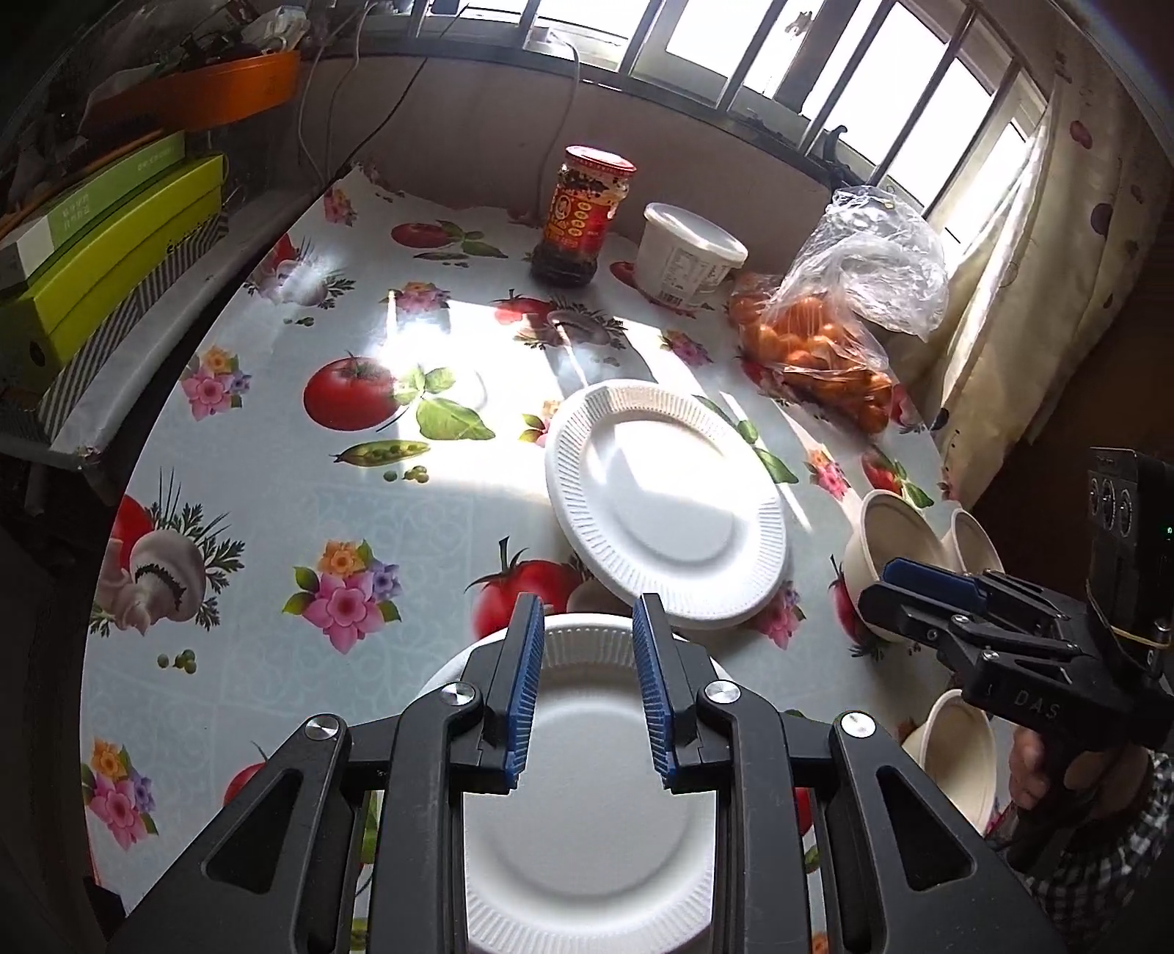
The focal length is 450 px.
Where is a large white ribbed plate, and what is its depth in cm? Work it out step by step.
Position in the image: (668, 514)
Edge pixels: (569, 396), (761, 610)
Apparent size = √((761 − 569)² + (610 − 396)²) = 288 px
Actual size ≈ 17.7 cm
Distance = focal length × actual size / apparent size = 450 × 17.7 / 288 = 27.7 cm
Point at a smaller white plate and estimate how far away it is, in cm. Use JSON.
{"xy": [580, 793], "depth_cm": 17.2}
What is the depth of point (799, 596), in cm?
27.8
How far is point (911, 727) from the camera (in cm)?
24.1
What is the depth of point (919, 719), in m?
0.247
